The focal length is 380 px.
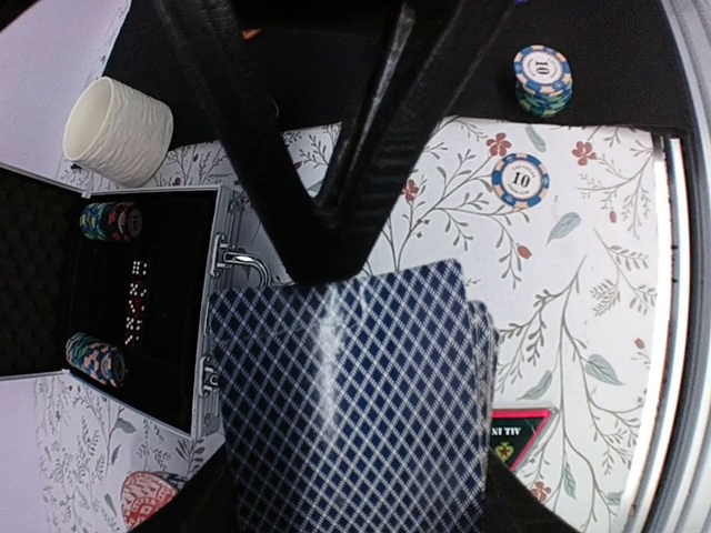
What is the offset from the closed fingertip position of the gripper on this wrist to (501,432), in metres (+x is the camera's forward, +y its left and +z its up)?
(0.124, -0.097, -0.060)

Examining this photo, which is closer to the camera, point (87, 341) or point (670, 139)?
point (670, 139)

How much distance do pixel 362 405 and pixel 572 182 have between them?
231mm

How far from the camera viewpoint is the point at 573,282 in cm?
21.9

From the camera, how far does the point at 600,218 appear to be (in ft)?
0.712

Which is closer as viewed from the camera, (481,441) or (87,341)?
(481,441)

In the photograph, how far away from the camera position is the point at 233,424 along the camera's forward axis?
7.1 centimetres

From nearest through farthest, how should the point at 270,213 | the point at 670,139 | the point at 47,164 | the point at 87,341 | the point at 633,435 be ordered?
1. the point at 270,213
2. the point at 633,435
3. the point at 670,139
4. the point at 87,341
5. the point at 47,164

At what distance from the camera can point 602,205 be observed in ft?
0.713

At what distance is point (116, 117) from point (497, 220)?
1.081 feet

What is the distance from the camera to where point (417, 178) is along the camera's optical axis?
10.35 inches

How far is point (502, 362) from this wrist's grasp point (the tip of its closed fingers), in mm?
166

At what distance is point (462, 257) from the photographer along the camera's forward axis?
245 millimetres

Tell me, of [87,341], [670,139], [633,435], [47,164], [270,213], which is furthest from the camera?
[47,164]

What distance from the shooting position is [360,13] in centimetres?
7.5

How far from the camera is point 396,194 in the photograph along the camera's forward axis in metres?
0.072

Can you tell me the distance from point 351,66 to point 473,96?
4.19 inches

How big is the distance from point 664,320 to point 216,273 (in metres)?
0.337

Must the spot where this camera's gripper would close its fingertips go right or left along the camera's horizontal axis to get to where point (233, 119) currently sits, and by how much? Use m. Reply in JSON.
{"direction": "left", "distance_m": 0.018}

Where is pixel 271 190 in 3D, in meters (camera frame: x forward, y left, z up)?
(0.063, 0.014, 0.012)

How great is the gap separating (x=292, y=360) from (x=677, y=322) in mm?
283

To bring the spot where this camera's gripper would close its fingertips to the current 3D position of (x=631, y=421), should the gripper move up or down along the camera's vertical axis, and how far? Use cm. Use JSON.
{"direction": "down", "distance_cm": 5.6}

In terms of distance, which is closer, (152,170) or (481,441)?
(481,441)

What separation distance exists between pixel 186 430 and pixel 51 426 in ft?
1.090

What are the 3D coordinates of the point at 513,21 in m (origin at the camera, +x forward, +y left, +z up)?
(0.249, -0.132, 0.198)

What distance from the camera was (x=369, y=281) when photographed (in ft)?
0.245

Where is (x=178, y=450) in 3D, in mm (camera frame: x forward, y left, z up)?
(302, 165, -178)
